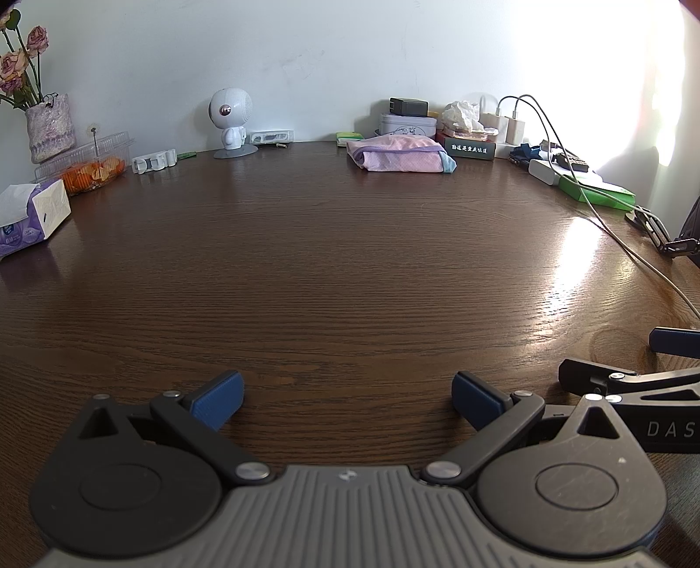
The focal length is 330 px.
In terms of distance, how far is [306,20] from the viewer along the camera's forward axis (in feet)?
1.507

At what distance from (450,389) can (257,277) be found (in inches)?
6.20

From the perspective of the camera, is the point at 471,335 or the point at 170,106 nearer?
the point at 471,335

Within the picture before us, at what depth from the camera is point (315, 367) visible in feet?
0.563

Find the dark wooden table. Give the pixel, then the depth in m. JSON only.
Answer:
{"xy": [341, 262], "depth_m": 0.252}

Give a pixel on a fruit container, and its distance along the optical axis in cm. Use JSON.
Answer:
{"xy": [85, 164], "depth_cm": 47.5}

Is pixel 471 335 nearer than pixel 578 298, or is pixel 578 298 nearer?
pixel 471 335

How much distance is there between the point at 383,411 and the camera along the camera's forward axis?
0.493 feet

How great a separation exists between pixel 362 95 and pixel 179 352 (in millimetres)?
601

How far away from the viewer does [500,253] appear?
269mm

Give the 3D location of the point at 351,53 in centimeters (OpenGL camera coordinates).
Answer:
(-0.4, 48.0, -51.0)

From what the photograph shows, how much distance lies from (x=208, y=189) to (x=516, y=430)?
1.438ft

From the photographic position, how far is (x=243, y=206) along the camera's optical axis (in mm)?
343

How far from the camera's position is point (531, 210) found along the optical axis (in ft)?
1.172

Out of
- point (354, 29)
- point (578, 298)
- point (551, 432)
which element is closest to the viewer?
point (551, 432)

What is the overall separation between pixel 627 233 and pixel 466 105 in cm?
35.7

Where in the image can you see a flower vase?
(48,127)

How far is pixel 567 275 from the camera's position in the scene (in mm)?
247

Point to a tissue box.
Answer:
[31, 216]

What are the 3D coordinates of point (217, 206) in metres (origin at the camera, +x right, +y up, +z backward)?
(-0.157, 0.105, -0.345)

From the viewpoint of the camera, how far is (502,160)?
552mm
